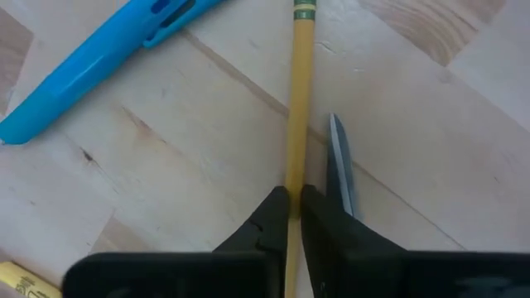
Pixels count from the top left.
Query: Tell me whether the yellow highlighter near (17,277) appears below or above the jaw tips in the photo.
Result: below
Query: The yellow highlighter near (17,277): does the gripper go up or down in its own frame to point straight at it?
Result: down
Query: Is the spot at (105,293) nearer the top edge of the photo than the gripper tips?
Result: no
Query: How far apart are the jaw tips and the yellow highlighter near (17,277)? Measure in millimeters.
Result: roughly 162 millimeters
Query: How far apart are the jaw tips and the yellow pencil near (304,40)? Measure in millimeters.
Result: roughly 59 millimeters
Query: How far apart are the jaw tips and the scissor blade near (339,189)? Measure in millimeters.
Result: roughly 19 millimeters
